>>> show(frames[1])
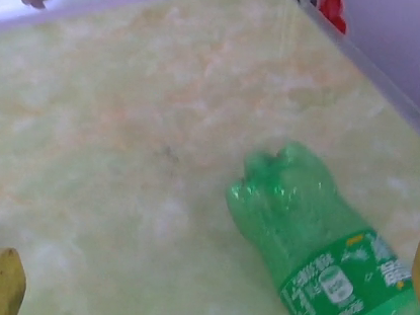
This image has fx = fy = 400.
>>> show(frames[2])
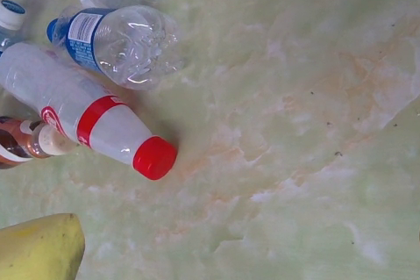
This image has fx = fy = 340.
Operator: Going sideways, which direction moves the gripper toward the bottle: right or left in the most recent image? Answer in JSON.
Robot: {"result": "left"}
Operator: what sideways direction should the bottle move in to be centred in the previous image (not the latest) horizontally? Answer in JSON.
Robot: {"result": "left"}
